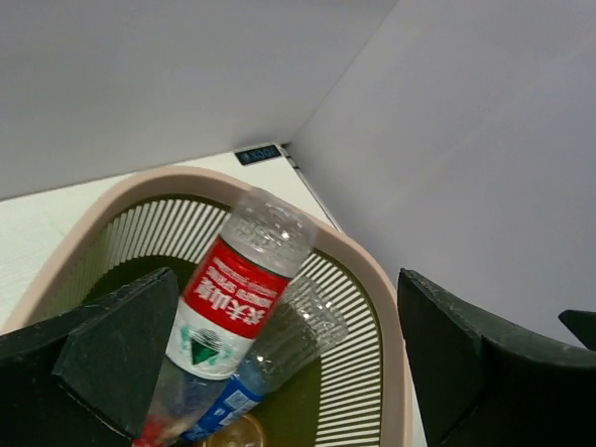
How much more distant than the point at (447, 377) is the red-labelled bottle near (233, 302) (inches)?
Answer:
5.4 inches.
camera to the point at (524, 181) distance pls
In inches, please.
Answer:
23.6 inches.
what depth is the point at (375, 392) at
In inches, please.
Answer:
12.2 inches.
